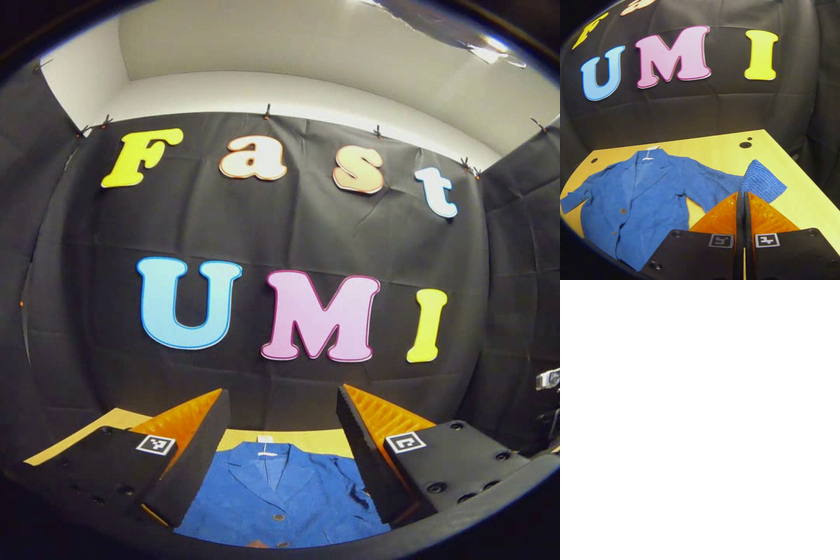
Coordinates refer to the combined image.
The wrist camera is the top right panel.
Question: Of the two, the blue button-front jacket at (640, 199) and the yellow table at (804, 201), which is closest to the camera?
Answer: the yellow table

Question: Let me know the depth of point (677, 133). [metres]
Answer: 0.752 metres

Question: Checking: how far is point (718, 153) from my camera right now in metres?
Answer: 0.566 metres

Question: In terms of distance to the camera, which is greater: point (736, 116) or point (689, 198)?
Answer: point (736, 116)

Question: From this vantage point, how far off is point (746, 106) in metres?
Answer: 0.659 metres

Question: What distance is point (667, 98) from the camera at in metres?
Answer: 0.645 metres

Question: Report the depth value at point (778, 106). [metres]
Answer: 0.644 metres

